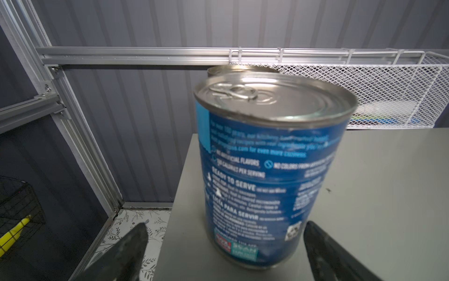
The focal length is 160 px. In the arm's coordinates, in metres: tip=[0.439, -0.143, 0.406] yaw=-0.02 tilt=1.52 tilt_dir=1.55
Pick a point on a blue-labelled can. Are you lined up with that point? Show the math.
Blue-labelled can: pixel (281, 142)
Going straight down, the gripper lands at: (223, 231)
Error right in the image: about 0.023 m
Error up in the image: about -0.004 m
Image right, in the arm's axes = (cos(yaw), sin(yaw)) = (cos(-0.02), sin(-0.02)) = (1.000, -0.020)
Image up, in the arm's axes = (-sin(yaw), cos(yaw)) = (0.020, 1.000)
Move = error right * image right + error up * image up = 0.023 * (1.000, -0.020) + (-0.004) * (0.020, 1.000) = (0.023, -0.004) m
New position = tip + move = (0.439, -0.143) + (0.023, -0.004) = (0.462, -0.147) m
Distance to move = sqrt(0.023^2 + (-0.004)^2) = 0.023 m
Lined up (within 0.02 m)? 0.023 >= 0.02, so no
